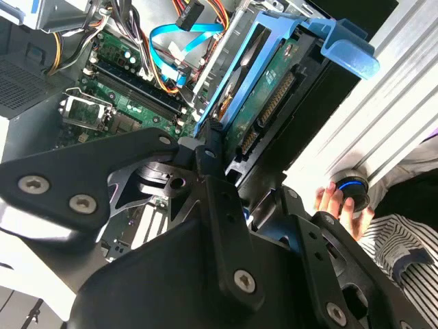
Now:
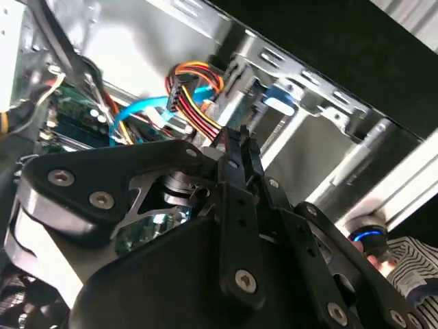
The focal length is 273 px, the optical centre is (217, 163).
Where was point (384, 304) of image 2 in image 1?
on the gripper
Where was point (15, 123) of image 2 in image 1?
[63, 61]
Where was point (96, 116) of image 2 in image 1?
[129, 58]
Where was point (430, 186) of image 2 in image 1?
[405, 144]
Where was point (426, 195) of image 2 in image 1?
[402, 153]
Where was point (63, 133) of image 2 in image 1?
[103, 67]
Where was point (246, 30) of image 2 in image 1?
out of view
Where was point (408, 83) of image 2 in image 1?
out of view
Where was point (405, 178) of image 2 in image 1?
[383, 134]
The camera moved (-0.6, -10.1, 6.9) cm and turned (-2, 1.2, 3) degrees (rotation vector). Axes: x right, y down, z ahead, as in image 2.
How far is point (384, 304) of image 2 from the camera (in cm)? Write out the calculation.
In image 1: it moves with the camera, so can't triangulate
Depth by eye ≈ 8.1 cm
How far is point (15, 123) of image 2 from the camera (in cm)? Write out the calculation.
In image 1: (63, 61)
Lens distortion: small
Corrected for the turn = (63, 61) rotated by (2, -1.2, -3) degrees = (48, 57)
Shift in y = 57 - 123 = -66 px
Pixels from centre = 57 - 163 = -106 px
Depth = (focal length * move down - pixels from centre * move ahead) / shift = (273 * (-10.1) - (-106) * 6.9) / (-66) = (-2757.3 - (-731.4)) / (-66) = -2025.9 / (-66) = 30.7 cm
